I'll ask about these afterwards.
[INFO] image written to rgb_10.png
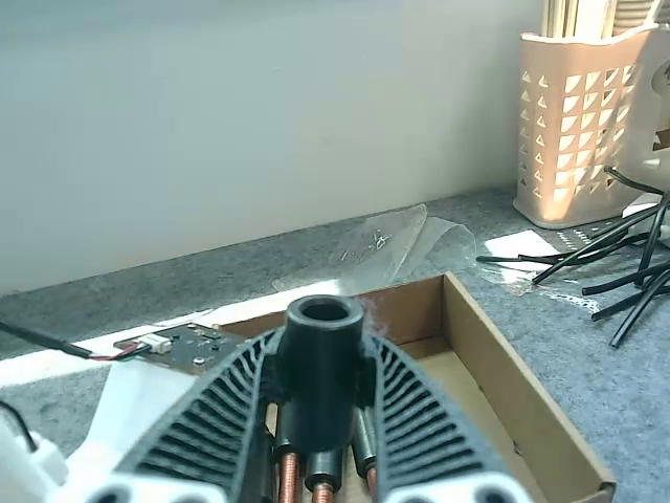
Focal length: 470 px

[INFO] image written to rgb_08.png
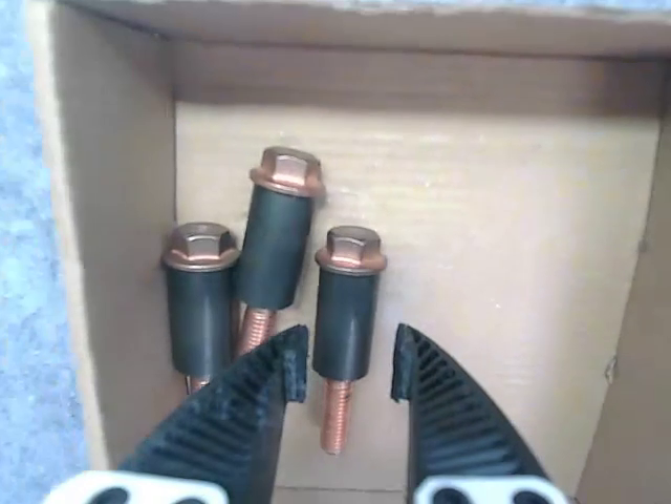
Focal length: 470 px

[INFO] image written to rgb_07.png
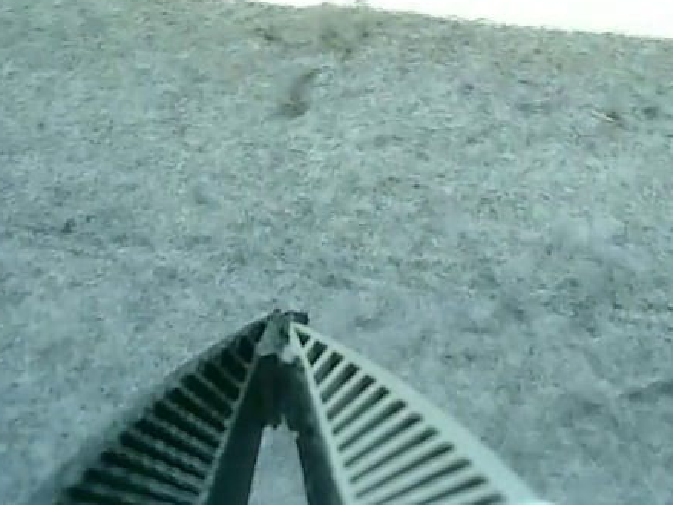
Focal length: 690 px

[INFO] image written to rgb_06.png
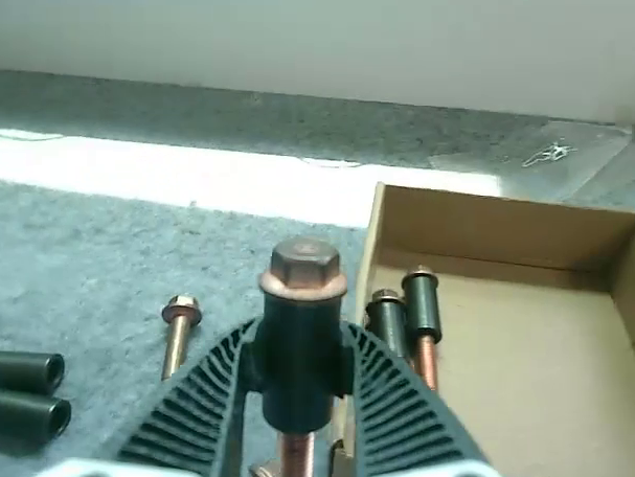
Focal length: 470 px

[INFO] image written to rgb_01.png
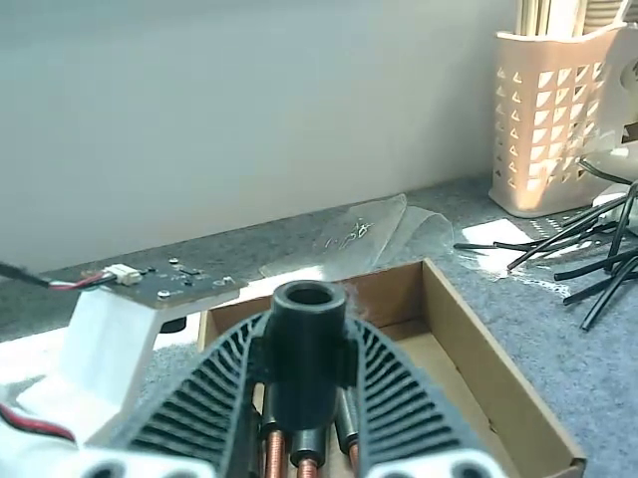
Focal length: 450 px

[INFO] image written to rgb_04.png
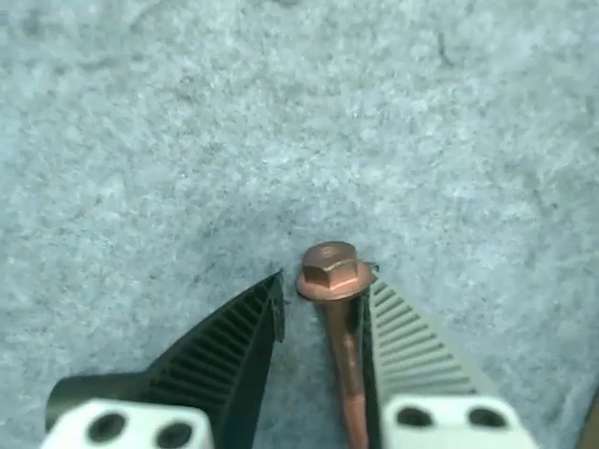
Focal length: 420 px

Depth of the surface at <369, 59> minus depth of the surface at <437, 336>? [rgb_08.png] -1.0 inches.
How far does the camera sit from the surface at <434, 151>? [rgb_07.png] 9.9 inches.
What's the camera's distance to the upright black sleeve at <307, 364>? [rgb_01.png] 4.5 inches.
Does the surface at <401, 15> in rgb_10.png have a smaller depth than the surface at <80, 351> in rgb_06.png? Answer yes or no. No.
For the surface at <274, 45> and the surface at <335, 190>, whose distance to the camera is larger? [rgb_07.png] The surface at <274, 45>.
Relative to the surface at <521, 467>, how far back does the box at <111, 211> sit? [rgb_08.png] 1.0 inches.
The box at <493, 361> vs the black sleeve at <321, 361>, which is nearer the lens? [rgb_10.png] The black sleeve.
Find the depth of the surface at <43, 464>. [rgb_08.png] 6.7 inches.
